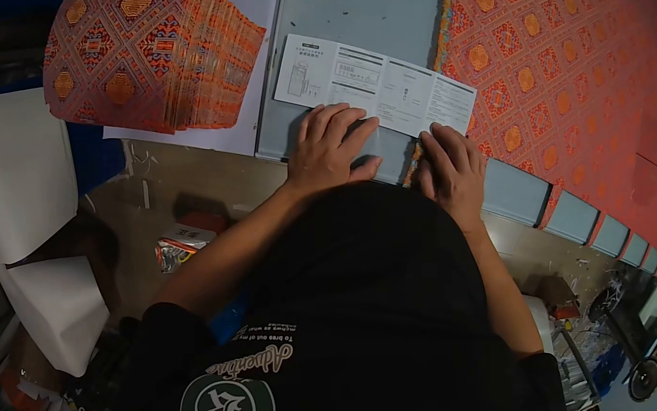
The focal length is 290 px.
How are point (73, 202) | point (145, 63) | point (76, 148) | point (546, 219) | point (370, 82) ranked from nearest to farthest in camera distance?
point (145, 63), point (370, 82), point (546, 219), point (73, 202), point (76, 148)

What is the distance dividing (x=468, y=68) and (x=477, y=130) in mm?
94

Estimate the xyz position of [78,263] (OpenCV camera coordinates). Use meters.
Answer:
(-1.383, 0.306, 1.161)

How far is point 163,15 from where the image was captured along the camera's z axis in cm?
19.1

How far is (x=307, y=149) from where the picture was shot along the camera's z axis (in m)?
0.382

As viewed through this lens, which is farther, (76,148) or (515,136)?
(76,148)

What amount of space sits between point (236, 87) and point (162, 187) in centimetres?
128.1

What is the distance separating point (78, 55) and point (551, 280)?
226.7cm

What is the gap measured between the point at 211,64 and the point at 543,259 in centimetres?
190.1

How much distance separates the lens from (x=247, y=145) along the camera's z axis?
43.0cm

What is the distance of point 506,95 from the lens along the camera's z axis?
1.205 ft

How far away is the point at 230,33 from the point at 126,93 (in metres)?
0.143

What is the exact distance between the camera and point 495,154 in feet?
1.312

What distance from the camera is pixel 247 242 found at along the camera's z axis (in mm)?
357

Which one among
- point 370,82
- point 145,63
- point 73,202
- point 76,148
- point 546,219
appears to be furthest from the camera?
point 76,148

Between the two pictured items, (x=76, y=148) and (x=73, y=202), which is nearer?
(x=73, y=202)

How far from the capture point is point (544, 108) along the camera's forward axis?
366mm

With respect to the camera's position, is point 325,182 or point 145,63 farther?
point 325,182

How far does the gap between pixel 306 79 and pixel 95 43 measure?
0.275 m

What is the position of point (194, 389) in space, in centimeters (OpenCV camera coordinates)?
(-8.9, 12.7, 15.6)

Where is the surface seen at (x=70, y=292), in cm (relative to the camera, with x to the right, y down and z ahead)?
(-132.0, 44.0, 101.3)

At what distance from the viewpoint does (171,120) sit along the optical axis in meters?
0.244

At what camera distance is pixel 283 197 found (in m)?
0.396
